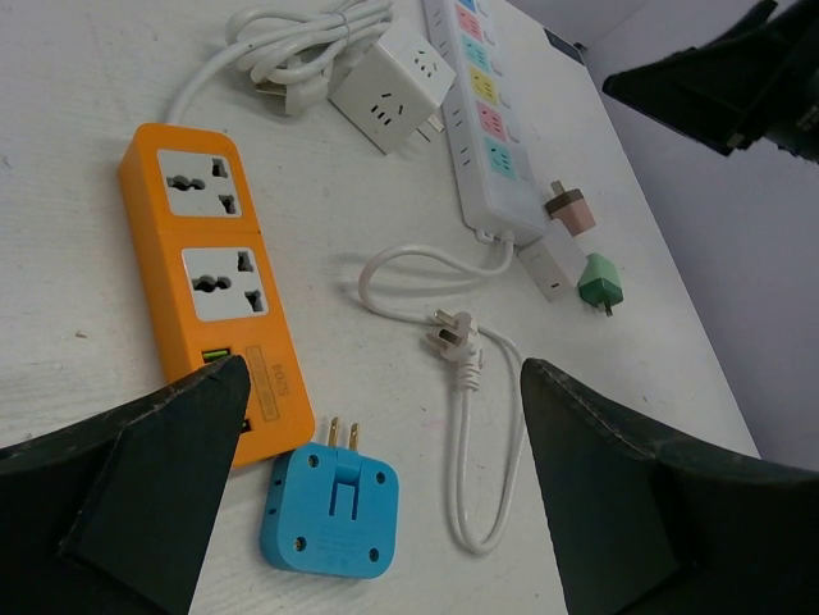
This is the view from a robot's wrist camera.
To get the green adapter located at <602, 288> sliding toward the blue adapter plug, which side of it do I hit, left or right, camera view?
Answer:
Right.
If the orange power strip slid a bit leftward in the camera's view, would the room between it and the gripper become larger or smaller?
Answer:
Larger.
Suppose a coordinate system puts the green adapter located at <602, 288> at a higher x than the orange power strip. Toward which image side, left or right, does x increase?
Answer:
Right.
Towing the white socket adapter located at <399, 83> and the orange power strip away from the lens together, is the orange power strip the trailing one?
Answer:
Yes.
Would the orange power strip need a longer hook than the white socket adapter located at <399, 83> to pull it in to the camera?
Answer:
No.
A shout from the camera bounces off each object. Which of the blue adapter plug or the green adapter located at <602, 288> sends its echo back slower?
Answer:
The green adapter.
